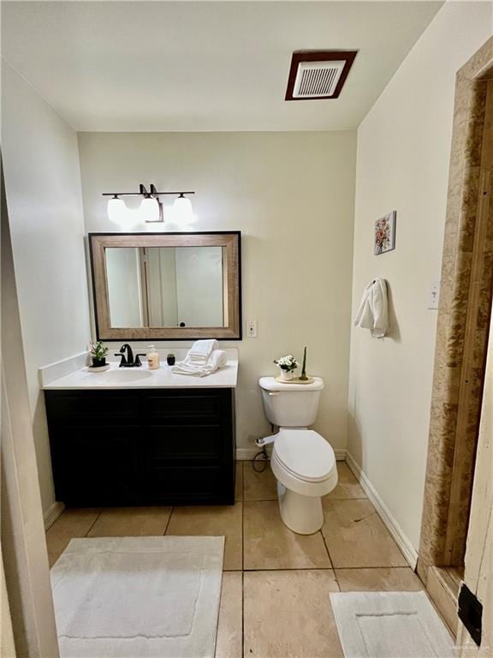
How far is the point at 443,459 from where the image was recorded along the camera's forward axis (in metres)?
1.22

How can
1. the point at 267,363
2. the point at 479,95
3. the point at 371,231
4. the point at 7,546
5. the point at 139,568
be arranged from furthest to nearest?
the point at 267,363
the point at 371,231
the point at 139,568
the point at 479,95
the point at 7,546

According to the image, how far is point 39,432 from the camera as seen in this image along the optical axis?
1701 millimetres

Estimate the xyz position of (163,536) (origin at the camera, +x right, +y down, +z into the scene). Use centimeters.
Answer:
(-48, 121, 164)

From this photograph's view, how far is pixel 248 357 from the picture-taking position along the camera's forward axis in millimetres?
2264

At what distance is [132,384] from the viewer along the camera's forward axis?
1.74 metres

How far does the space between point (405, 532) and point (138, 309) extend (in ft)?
7.27

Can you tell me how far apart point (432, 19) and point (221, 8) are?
0.92m

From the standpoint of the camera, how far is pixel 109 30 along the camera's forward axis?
1.27 m

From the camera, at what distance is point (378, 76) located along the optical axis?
1.56 m

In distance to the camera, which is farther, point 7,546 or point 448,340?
point 448,340

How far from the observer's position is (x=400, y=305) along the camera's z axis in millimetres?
1567

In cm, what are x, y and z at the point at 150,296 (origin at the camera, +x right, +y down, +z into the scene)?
(-75, -25, 219)

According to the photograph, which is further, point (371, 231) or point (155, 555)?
point (371, 231)

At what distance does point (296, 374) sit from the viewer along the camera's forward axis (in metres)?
2.27

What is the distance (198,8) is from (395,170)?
3.93ft

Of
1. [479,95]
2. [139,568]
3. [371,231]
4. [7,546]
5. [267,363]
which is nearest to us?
[7,546]

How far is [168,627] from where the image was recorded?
3.91ft

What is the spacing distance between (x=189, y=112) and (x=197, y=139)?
227 millimetres

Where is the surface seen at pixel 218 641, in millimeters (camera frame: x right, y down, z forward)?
(-114, 1276, 1154)

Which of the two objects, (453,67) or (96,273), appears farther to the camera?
(96,273)

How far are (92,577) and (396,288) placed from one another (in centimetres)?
219

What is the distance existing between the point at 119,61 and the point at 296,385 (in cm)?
214
